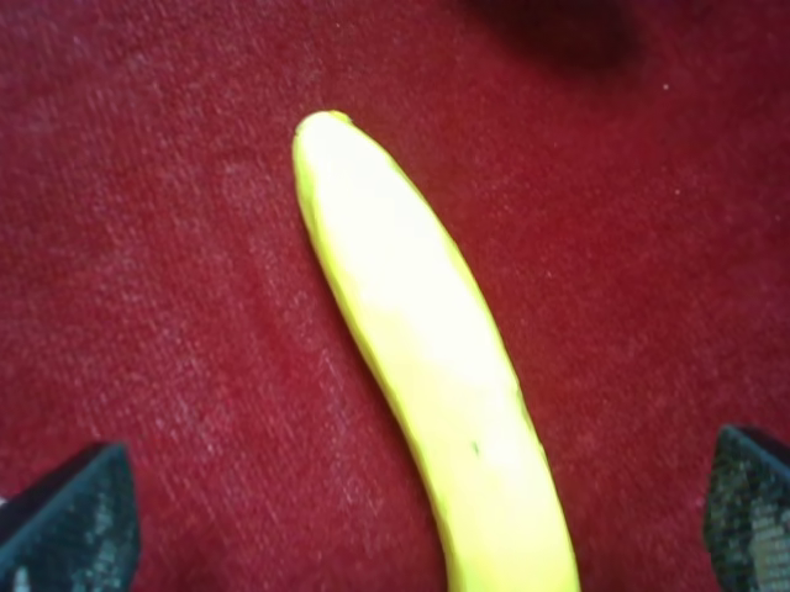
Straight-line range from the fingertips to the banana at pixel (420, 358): 5.5 centimetres.
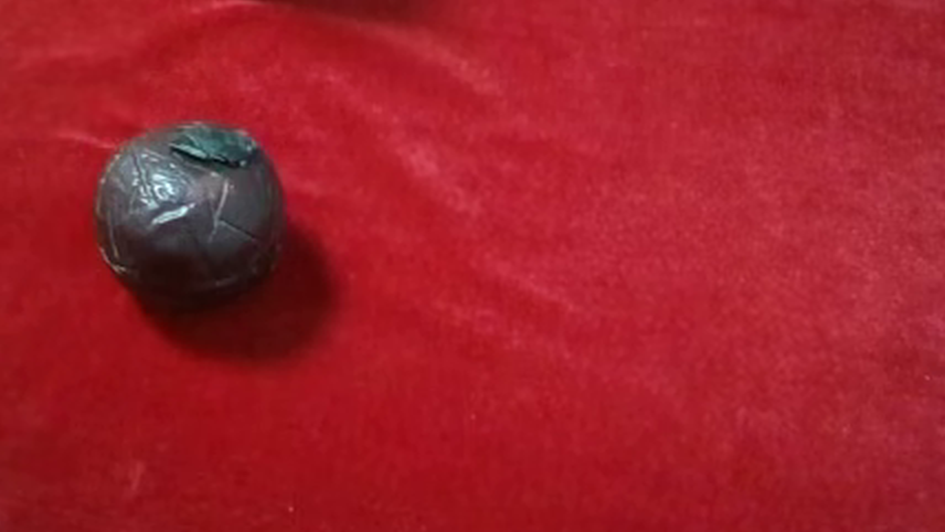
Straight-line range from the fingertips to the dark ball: 28.1 centimetres.
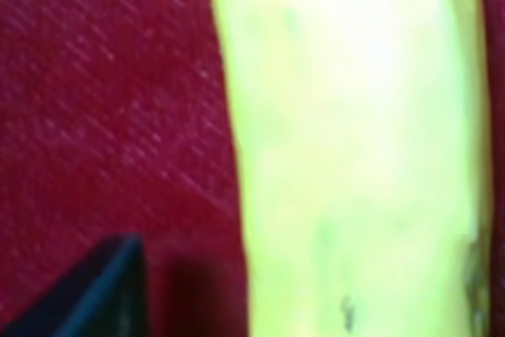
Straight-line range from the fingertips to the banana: 3.7 centimetres.
